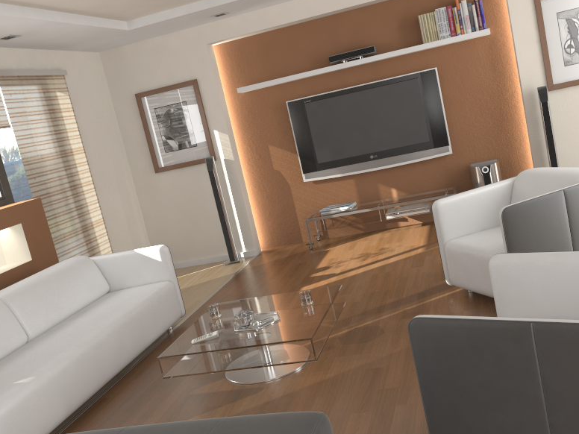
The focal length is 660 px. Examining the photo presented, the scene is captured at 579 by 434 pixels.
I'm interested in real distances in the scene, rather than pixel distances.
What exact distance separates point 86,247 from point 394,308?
3.26 meters

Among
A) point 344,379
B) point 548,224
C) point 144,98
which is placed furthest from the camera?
point 144,98

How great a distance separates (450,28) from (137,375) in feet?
14.2

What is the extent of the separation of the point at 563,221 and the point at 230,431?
246 cm

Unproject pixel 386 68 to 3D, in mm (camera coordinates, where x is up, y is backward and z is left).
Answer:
(1527, -6767, -991)

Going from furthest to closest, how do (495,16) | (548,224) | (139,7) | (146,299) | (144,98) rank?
1. (144,98)
2. (495,16)
3. (139,7)
4. (146,299)
5. (548,224)

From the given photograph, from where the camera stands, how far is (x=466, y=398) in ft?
7.48

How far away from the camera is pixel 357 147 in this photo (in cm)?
692

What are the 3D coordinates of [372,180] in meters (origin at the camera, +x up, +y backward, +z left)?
(0.39, -7.05, -0.89)

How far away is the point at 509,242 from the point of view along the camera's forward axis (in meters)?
3.79

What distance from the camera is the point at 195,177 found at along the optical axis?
7.28m

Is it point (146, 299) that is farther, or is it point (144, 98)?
point (144, 98)

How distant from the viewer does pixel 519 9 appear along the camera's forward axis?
20.0 feet

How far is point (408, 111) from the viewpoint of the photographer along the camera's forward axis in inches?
264

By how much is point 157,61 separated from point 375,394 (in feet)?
16.2

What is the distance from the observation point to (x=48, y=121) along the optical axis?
242 inches

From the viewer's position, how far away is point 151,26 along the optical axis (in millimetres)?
6330

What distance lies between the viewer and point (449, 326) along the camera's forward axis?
225 centimetres

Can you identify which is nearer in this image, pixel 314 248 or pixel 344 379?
pixel 344 379

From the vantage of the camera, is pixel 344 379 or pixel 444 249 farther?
pixel 444 249

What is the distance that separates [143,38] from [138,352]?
3.73 meters

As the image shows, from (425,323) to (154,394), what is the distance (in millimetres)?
2198

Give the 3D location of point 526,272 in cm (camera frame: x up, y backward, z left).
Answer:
(-23, -277, -100)
